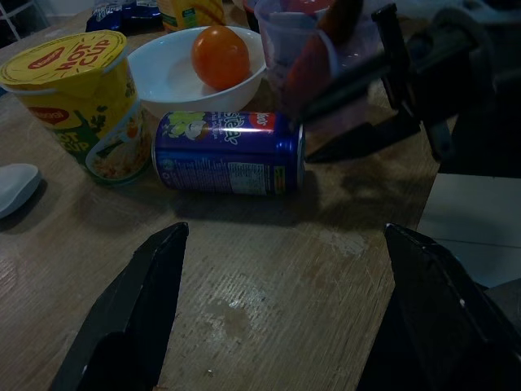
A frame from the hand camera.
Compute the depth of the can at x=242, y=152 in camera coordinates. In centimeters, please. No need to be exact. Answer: 24 centimeters
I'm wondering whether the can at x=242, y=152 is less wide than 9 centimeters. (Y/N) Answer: Y
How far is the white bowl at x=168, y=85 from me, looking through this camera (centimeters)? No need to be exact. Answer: 38 centimeters
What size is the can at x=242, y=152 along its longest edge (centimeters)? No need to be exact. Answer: 12 centimeters
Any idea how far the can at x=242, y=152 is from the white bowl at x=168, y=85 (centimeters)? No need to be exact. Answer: 21 centimeters
